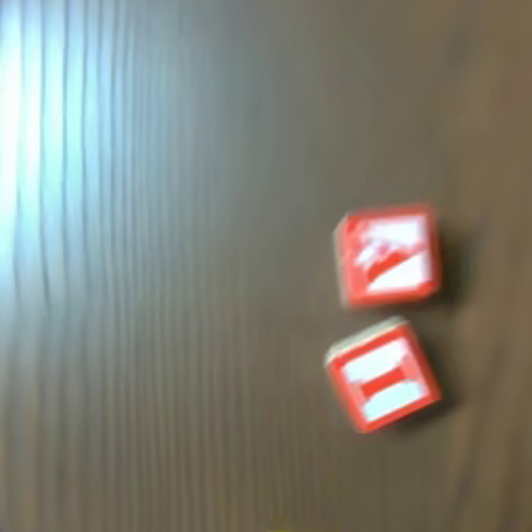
### Check whether the width of the cube near column 388, row 267 is under 3.2 inches. Yes or no?
yes

